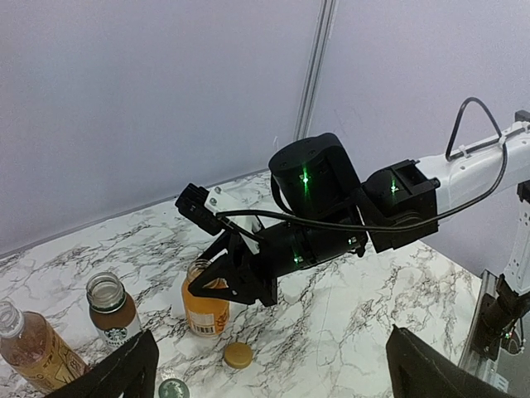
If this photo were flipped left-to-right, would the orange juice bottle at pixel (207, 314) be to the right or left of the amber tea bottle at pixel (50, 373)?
left
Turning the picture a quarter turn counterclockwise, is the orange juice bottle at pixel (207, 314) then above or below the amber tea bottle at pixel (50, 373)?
above
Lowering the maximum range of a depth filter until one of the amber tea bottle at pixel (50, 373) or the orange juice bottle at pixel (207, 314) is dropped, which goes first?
the orange juice bottle
